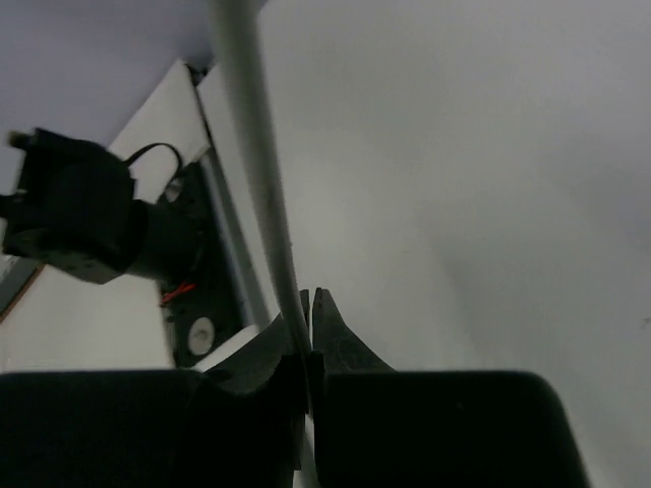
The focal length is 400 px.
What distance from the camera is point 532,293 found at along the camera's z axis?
194mm

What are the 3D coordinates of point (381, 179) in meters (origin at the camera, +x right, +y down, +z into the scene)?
(0.036, -0.045, 0.269)

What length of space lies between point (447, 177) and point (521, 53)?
82mm

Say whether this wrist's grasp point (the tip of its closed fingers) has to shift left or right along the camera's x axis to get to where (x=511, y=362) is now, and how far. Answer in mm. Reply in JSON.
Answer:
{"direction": "right", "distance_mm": 93}

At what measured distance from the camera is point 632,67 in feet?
0.633

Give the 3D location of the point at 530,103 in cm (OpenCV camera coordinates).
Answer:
(11.2, -7.9, 21.9)

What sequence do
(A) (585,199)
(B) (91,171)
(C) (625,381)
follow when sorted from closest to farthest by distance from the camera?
(C) (625,381)
(A) (585,199)
(B) (91,171)

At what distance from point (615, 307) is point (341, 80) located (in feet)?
0.803

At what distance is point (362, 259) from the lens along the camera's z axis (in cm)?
26.0

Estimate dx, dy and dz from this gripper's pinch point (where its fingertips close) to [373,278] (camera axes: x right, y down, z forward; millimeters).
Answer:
(34, 0, 103)

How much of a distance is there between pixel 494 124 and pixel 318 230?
13.3 centimetres

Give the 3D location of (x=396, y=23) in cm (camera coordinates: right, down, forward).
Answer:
(5.1, -16.7, 29.9)

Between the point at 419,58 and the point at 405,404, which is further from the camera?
the point at 419,58

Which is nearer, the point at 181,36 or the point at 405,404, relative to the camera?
the point at 405,404

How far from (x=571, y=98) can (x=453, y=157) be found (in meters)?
0.066

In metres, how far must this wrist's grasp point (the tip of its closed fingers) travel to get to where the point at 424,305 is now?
0.098

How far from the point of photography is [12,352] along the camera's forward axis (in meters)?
0.598

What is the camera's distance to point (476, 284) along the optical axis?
211 mm

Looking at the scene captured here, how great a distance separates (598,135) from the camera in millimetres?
194

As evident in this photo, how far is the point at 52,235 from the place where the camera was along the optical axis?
24.6 cm

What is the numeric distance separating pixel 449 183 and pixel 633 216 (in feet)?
0.300

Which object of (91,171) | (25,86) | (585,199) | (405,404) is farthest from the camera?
(25,86)

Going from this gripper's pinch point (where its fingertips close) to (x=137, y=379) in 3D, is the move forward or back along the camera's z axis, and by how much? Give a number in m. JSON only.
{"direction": "back", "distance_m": 0.115}

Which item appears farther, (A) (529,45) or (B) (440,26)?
(B) (440,26)

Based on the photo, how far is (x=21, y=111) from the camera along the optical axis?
1.649ft

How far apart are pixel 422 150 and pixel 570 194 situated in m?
0.091

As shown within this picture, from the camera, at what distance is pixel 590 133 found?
19.7 centimetres
